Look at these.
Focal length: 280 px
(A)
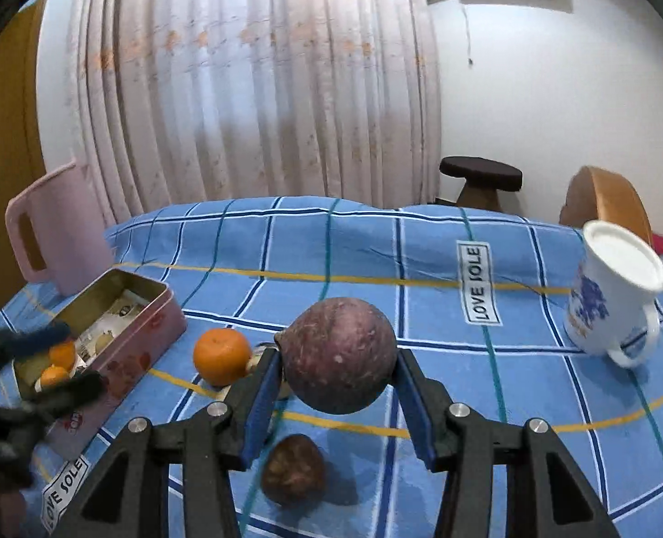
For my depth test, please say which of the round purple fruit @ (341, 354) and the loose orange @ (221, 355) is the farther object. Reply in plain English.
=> Of the round purple fruit @ (341, 354) and the loose orange @ (221, 355), the more remote from the camera is the loose orange.
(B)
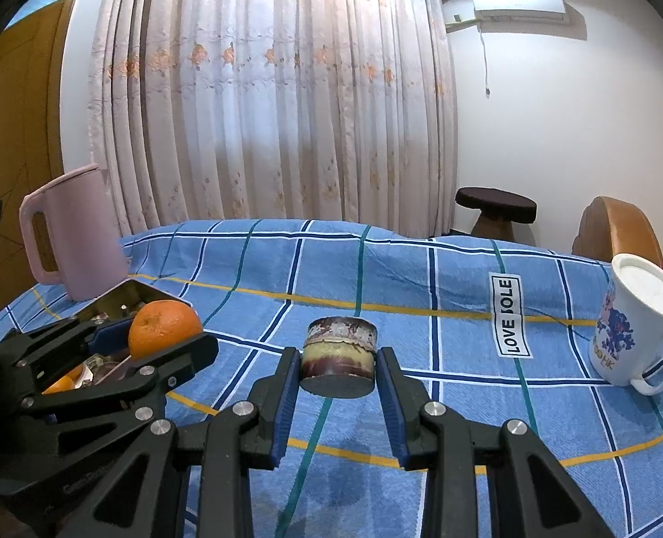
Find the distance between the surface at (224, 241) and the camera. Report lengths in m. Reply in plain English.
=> Relative to the camera, the surface at (224, 241) sits at a depth of 0.367 m.
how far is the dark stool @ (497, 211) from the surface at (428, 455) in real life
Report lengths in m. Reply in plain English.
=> The dark stool @ (497, 211) lies at a distance from the surface at (428, 455) of about 1.911 m.
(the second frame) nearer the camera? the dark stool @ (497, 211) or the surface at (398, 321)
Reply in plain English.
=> Of the dark stool @ (497, 211) and the surface at (398, 321), nearest the camera position is the surface at (398, 321).
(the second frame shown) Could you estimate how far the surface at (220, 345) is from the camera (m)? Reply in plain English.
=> The distance from the camera to the surface at (220, 345) is 0.244 m.
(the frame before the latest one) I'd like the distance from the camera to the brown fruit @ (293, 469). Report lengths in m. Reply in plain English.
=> The brown fruit @ (293, 469) lies at roughly 0.114 m from the camera.
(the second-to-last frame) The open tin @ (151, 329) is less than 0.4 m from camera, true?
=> yes
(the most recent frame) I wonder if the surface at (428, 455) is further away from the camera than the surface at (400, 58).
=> no
